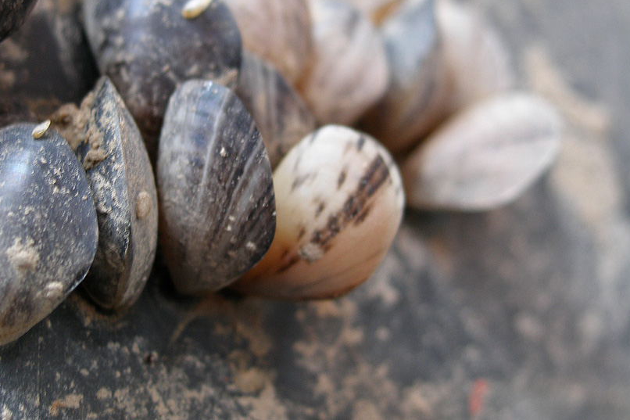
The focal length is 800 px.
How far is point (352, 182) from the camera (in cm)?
7.2
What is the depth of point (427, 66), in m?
0.096
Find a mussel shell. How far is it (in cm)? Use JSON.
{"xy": [119, 200], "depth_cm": 6.2}
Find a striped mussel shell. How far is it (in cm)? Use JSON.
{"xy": [212, 188], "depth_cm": 6.5}
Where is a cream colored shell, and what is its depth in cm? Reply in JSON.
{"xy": [328, 217], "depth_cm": 7.1}
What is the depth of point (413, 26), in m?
0.098
